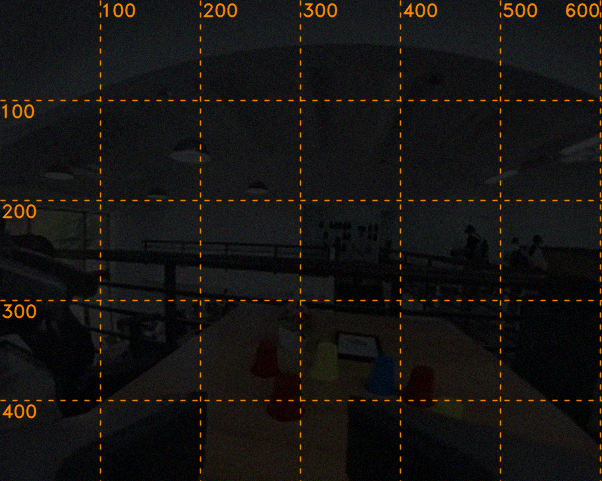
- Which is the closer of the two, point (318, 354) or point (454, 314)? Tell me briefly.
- Point (318, 354), by the look of it.
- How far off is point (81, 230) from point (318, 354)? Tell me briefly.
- Close to 7.05 metres.
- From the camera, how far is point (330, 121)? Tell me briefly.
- The camera is 5.04 metres from point (330, 121).
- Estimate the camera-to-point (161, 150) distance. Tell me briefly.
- 5.40 metres or so.
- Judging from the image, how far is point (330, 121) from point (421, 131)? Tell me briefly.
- Estimated: 1.77 metres.
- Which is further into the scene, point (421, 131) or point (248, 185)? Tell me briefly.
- Point (248, 185) is further away.
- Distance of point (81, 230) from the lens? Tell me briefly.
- 5.18 metres, roughly.
